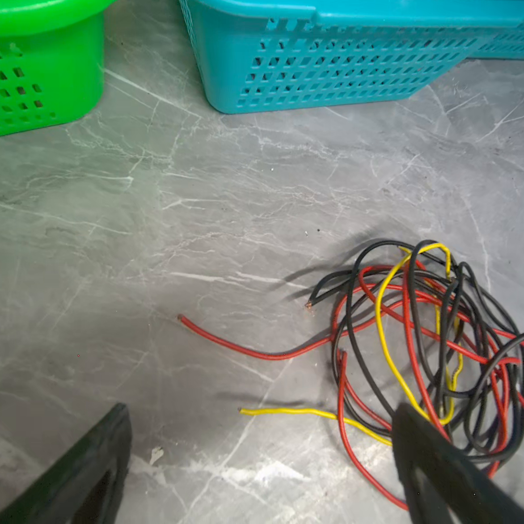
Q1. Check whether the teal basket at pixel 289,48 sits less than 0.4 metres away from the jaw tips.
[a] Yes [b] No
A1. [a]

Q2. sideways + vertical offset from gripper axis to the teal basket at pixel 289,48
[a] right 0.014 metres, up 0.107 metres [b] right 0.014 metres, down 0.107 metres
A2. [a]

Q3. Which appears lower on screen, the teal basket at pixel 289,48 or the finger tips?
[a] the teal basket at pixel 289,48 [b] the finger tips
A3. [b]

